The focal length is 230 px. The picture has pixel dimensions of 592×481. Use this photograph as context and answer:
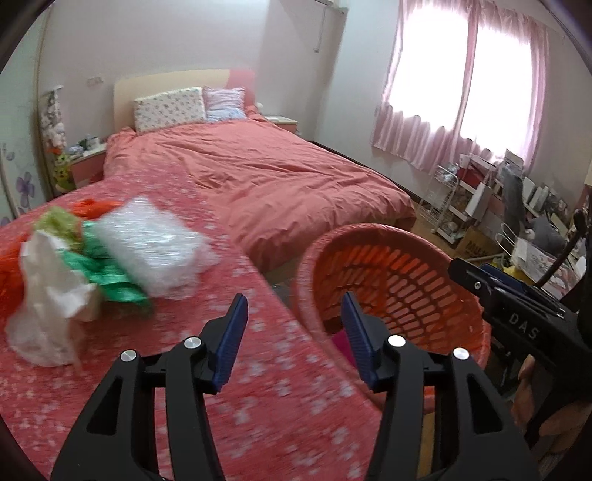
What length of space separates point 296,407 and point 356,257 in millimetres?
275

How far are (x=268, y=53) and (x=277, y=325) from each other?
290.2 cm

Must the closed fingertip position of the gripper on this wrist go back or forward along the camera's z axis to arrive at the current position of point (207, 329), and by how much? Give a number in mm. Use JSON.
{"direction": "back", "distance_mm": 47}

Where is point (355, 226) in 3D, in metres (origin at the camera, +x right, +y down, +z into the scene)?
(0.092, -0.024, 0.338)

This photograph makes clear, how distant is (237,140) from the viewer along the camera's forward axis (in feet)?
4.812

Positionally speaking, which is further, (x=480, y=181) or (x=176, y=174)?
(x=480, y=181)

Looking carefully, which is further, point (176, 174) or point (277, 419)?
point (176, 174)

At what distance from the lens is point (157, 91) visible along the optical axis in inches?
59.22

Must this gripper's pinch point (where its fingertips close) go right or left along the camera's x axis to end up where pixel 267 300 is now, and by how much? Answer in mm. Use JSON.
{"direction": "left", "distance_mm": 26}

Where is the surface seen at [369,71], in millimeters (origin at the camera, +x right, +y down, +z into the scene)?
(908, -2070, 2102)

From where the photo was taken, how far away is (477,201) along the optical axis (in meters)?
1.297

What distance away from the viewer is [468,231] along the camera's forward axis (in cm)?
142.5

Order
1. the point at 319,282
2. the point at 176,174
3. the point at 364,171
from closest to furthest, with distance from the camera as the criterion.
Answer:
the point at 319,282 → the point at 176,174 → the point at 364,171

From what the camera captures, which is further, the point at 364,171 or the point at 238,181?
the point at 364,171

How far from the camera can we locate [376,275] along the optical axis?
0.400m

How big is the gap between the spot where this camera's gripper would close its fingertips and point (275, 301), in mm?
84

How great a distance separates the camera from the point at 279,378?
0.152m

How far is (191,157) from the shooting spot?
1154 mm

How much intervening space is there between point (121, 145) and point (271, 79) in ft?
6.178

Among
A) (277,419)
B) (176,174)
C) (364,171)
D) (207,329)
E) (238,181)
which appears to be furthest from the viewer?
(364,171)

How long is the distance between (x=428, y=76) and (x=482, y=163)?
1122 mm

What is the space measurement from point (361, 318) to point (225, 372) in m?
0.060

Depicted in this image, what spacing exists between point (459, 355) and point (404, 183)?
267.3cm

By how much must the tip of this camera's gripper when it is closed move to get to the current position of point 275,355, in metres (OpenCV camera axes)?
(-0.015, 0.056, 0.037)

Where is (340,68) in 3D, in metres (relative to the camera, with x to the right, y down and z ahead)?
(0.607, -2.342, 2.381)

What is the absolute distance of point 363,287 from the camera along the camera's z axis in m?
0.419

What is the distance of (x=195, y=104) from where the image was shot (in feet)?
5.647
